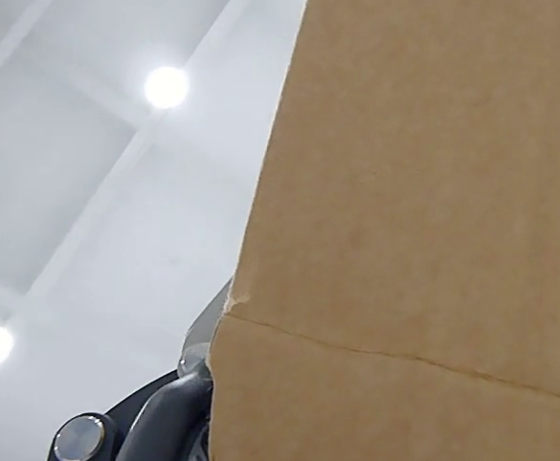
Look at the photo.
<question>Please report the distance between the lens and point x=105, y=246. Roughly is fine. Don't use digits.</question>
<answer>Twelve feet.</answer>
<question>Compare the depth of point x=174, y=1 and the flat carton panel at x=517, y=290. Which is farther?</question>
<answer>Point x=174, y=1.</answer>
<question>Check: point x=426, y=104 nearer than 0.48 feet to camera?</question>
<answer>Yes.</answer>
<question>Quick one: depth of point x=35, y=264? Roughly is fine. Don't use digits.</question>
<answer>Twelve feet.</answer>
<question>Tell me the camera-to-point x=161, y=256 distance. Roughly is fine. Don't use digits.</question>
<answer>Twelve feet.</answer>
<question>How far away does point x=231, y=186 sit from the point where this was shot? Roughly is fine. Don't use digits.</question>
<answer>Twelve feet.</answer>
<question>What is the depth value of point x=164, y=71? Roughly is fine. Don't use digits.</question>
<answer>Eleven feet.</answer>
